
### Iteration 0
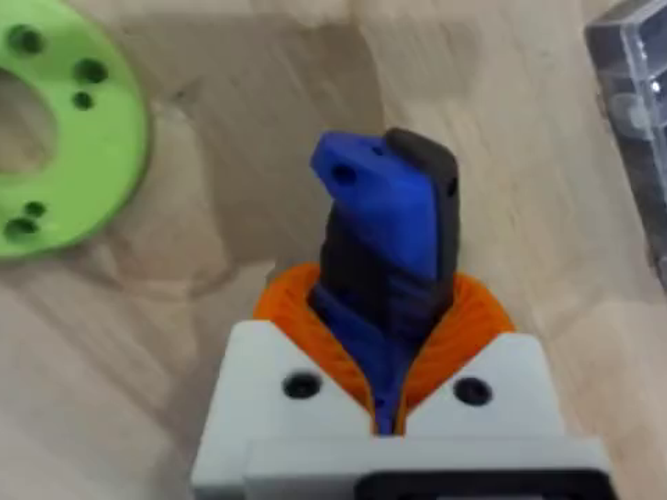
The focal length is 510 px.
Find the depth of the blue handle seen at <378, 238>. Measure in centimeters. I'd say 15.9 cm.

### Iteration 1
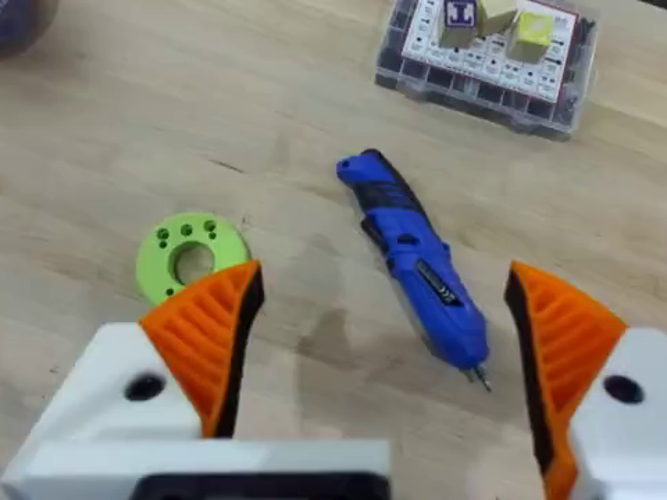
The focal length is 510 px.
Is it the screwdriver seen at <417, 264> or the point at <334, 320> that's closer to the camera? It's the screwdriver seen at <417, 264>.
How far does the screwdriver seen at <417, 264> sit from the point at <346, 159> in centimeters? About 11.8 cm.
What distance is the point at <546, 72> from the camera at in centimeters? That's 44.9 cm.
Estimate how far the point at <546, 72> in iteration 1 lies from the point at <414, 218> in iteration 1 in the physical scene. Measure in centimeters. Approximately 19.6 cm.
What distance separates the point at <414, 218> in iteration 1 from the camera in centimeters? Somewhere near 39.8 cm.
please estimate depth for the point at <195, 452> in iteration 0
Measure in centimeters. Roughly 25.2 cm from the viewpoint.
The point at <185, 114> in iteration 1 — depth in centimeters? That's 47.5 cm.
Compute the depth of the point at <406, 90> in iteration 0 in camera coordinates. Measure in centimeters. That's 21.4 cm.
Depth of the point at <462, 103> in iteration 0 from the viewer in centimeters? I'd estimate 22.3 cm.
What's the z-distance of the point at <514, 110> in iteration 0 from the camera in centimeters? It's roughly 23.1 cm from the lens.
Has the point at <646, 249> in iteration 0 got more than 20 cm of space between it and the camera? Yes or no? Yes.
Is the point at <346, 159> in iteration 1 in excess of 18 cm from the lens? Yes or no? Yes.
